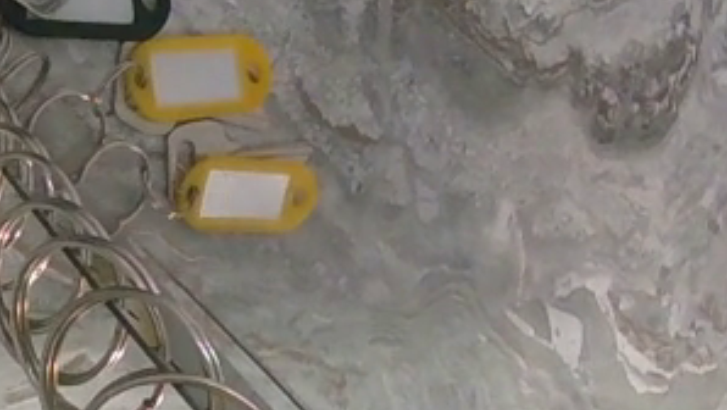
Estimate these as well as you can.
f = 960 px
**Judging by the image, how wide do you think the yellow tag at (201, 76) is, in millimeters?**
21

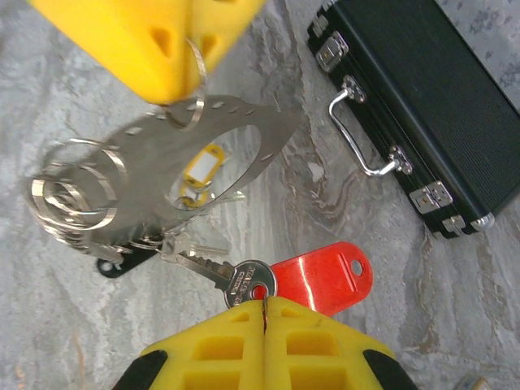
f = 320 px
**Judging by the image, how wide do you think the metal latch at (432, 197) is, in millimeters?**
27

